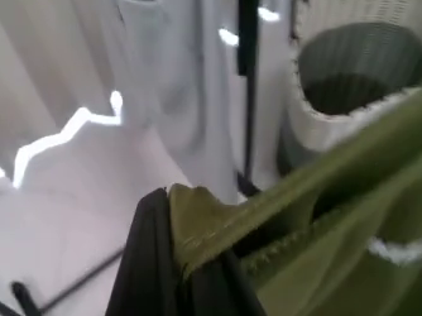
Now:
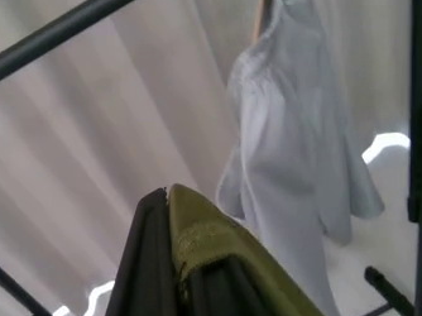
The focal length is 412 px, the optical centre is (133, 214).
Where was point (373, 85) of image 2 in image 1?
out of view
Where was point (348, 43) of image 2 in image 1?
out of view
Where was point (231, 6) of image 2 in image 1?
out of view
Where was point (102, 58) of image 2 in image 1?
out of view
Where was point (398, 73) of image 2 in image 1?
out of view
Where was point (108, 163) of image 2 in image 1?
out of view
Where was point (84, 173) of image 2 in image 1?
out of view
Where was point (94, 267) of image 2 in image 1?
out of view
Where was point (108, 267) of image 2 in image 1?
out of view
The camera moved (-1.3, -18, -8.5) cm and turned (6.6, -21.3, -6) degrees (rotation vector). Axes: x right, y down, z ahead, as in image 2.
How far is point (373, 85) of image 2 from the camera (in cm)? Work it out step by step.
Same point in image 1: out of view, so can't triangulate
Estimated depth ≈ 136.6 cm
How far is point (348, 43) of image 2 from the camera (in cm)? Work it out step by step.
Same point in image 1: out of view, so can't triangulate
Estimated depth ≈ 122.6 cm
